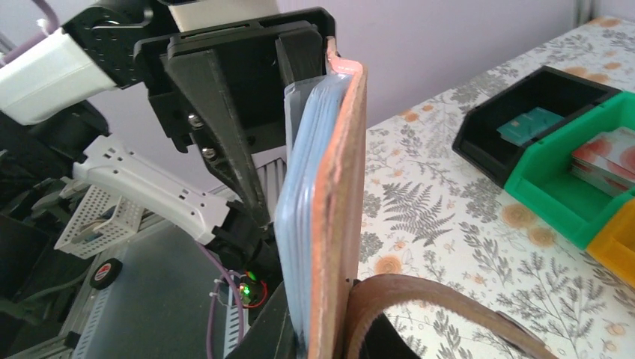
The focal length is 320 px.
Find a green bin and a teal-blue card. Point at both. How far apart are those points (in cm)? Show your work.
Green bin: pixel (554, 213), depth ≈ 38.4 cm
Teal-blue card: pixel (528, 123), depth ≈ 51.3 cm
Gap in the image plane ≈ 14.2 cm
Depth gap = 51.3 - 38.4 = 12.9 cm
Distance = sqrt(gap in the image plane^2 + depth gap^2) = sqrt(14.2^2 + 12.9^2) = 19.2 cm
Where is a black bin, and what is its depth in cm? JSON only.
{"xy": [483, 161], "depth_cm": 48.6}
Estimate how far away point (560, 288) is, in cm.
36.5
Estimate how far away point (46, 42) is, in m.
0.27
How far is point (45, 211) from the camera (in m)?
2.01
